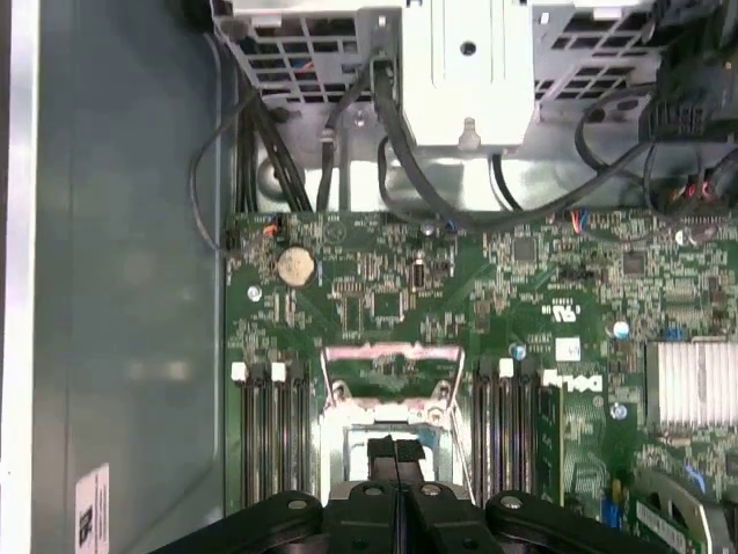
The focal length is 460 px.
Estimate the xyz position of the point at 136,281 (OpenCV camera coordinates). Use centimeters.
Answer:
(-8.7, 0.2, 17.0)

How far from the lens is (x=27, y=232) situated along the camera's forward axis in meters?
0.110

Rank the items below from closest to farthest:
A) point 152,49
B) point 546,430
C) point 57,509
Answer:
1. point 57,509
2. point 152,49
3. point 546,430

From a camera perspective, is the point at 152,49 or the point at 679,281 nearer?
the point at 152,49

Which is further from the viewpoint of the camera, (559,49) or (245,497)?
(245,497)

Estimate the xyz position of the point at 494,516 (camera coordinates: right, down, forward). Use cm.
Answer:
(2.9, 5.6, 10.5)

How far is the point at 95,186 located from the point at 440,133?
12.0 cm

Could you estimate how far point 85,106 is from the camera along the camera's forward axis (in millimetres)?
143

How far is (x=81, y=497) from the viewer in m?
0.138

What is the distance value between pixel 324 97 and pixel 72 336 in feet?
0.589

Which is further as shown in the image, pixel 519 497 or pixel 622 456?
pixel 622 456

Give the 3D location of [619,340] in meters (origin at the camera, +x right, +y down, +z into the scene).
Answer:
(0.135, 0.034, 0.245)

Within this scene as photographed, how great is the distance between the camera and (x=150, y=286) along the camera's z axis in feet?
0.592

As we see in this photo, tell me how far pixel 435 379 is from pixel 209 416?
0.396ft

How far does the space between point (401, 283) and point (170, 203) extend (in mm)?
122

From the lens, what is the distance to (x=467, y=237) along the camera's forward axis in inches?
9.88

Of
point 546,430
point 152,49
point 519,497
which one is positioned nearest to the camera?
point 519,497

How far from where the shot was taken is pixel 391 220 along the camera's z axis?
252 millimetres

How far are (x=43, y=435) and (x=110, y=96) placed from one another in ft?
0.361

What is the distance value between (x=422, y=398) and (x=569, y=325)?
89 millimetres

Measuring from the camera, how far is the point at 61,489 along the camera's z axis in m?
0.129

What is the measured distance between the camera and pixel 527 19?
171 mm

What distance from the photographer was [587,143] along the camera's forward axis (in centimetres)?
26.5
